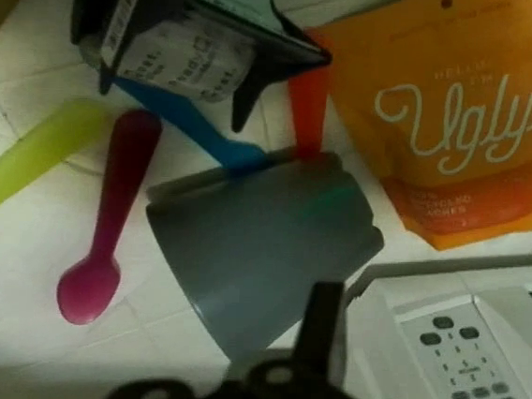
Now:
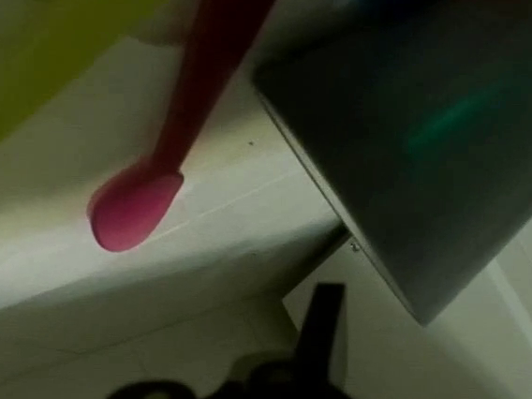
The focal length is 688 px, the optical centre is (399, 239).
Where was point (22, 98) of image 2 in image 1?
[4, 187]
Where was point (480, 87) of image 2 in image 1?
[264, 208]
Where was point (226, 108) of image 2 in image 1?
[145, 229]
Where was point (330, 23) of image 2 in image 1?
[202, 179]
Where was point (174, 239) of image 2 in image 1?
[132, 341]
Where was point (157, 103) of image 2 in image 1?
[93, 213]
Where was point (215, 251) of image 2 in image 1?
[173, 368]
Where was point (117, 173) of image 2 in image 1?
[75, 262]
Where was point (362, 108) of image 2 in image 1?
[193, 214]
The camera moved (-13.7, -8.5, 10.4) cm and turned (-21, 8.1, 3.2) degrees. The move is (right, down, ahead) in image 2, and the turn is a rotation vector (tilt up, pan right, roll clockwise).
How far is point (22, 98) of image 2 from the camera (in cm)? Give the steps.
Match in image 1: (4, 187)
Lens distortion: small
Without the rotation = (4, 187) rotated by (21, -8.1, -3.2) degrees = (-201, -77)
Parallax in x = -201 − 22 = -223 px
Pixels from centre = -201 − 399 = -600 px
Depth = (focal length × move right − pixels from centre × move ahead) ÷ parallax = (688 × (-13.7) − (-600) × 10.4) ÷ (-223) = (-9425.6 − (-6240)) ÷ (-223) = -3185.6 ÷ (-223) = 14.3 cm
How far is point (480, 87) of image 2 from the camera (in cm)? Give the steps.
Match in image 1: (264, 208)
Lens distortion: small
Without the rotation = (264, 208) rotated by (21, -8.1, -3.2) degrees = (132, -57)
Parallax in x = 132 − 480 = -348 px
Pixels from centre = 132 − 399 = -267 px
Depth = (focal length × move right − pixels from centre × move ahead) ÷ parallax = (688 × (-13.7) − (-267) × 10.4) ÷ (-348) = (-9425.6 − (-2776.8)) ÷ (-348) = -6648.8 ÷ (-348) = 19.1 cm
